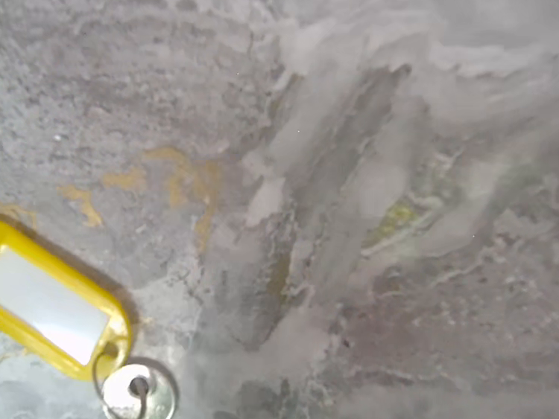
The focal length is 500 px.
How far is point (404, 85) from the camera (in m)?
0.105
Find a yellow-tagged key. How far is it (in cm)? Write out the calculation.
Pixel: (30, 294)
Edges: (13, 337), (65, 262)
Size in the image = sqrt((65 - 13)^2 + (337 - 262)^2) = 91 px
Actual size ≈ 2.1 cm
Distance from the camera = focal length * actual size / size in the image = 500 * 2.1 / 91 = 11.5 cm
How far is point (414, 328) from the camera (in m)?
0.115
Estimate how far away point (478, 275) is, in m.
0.111
